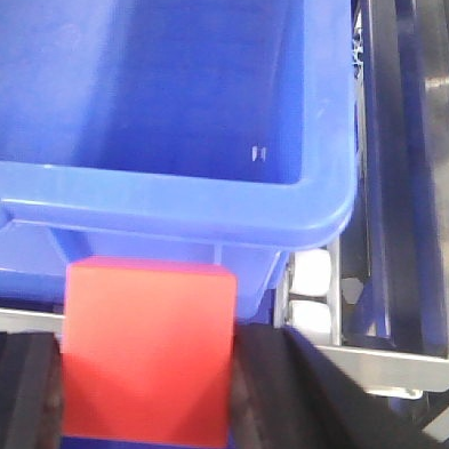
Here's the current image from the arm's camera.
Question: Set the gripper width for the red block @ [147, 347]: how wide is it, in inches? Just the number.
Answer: 1.3

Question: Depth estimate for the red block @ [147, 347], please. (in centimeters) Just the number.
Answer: 10.8

